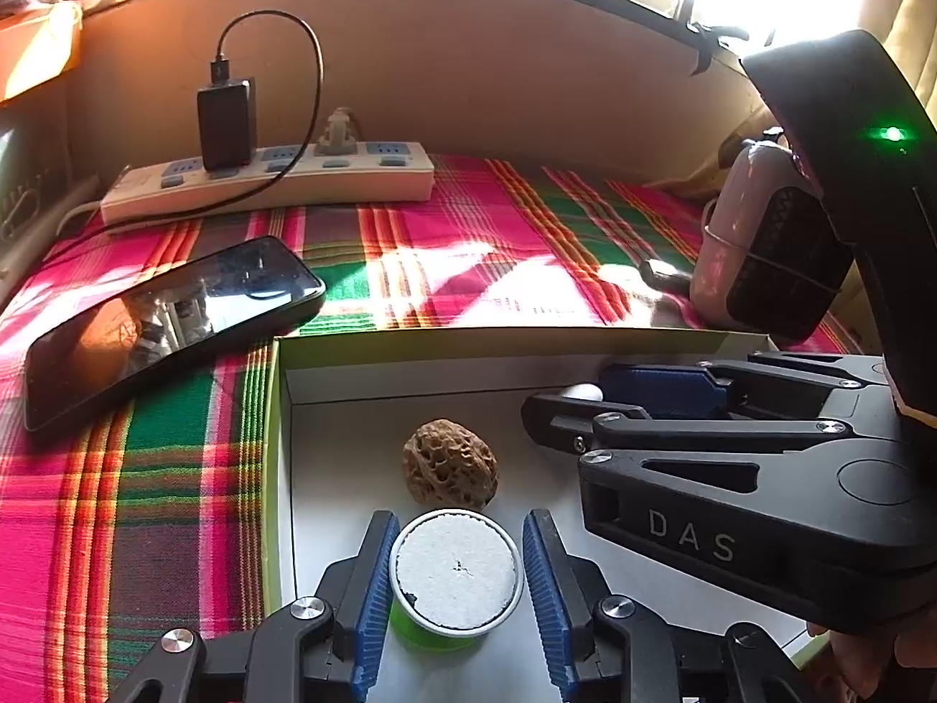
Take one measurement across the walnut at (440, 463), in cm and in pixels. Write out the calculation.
Real size ~ 2.9 cm
Edges: (402, 461), (497, 467)
Size in the image = sqrt((497 - 402)**2 + (467 - 461)**2) = 95 px
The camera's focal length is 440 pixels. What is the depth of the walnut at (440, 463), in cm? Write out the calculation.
Depth = focal length * real size / size in the image = 440 * 2.9 / 95 = 13.4 cm
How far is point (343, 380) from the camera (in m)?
0.158
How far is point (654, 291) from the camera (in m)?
0.272
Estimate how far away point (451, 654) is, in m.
0.116
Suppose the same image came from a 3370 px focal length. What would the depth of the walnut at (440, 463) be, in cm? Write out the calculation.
Depth = focal length * real size / size in the image = 3370 * 2.9 / 95 = 102.9 cm
